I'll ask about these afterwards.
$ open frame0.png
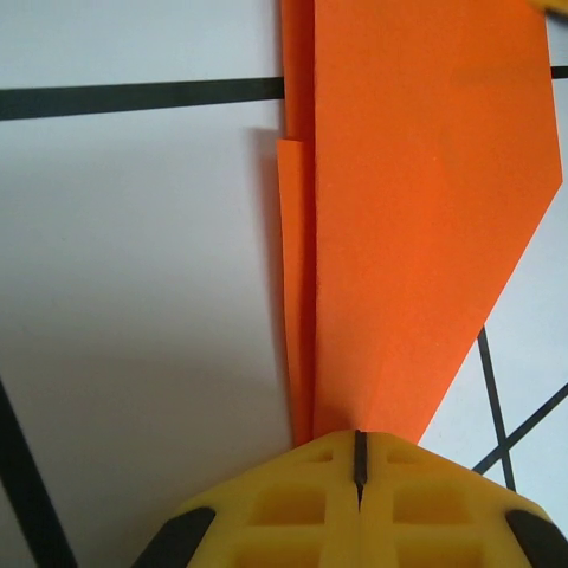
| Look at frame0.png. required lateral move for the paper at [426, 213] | right |
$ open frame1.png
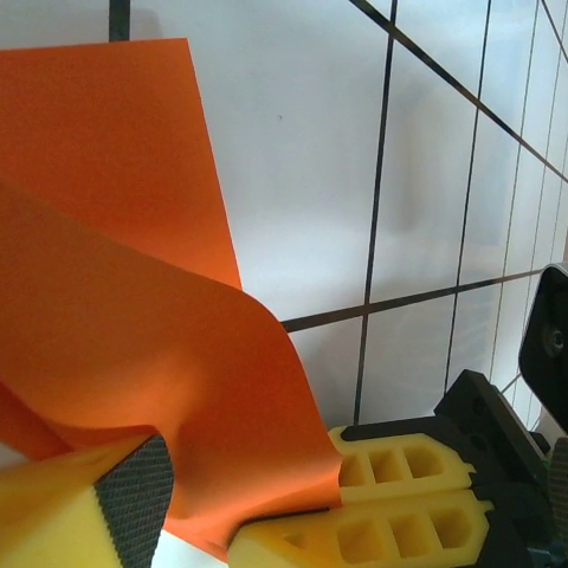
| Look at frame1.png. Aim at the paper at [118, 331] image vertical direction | up |
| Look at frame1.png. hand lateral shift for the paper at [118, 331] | left by 4.2 cm |
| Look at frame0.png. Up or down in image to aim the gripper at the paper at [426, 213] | up |
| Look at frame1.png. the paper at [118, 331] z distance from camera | 8.1 cm |
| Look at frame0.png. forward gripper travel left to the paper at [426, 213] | 3.8 cm |
